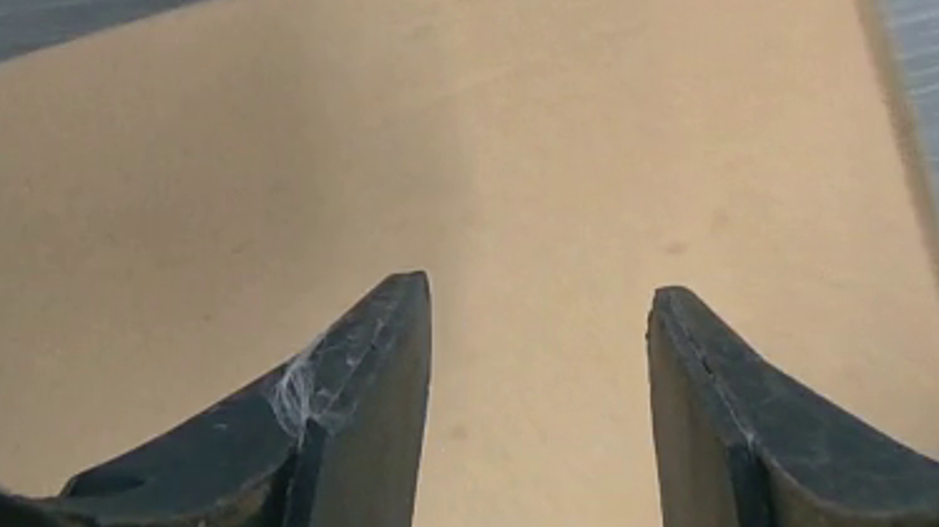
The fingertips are 13 cm off the work surface.
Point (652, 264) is 6 cm above the work surface.
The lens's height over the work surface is 26 cm.
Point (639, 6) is 6 cm above the work surface.
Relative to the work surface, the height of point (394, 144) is 5 cm.
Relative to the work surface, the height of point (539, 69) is 6 cm.
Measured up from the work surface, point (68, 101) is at 5 cm.
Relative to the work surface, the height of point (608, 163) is 6 cm.
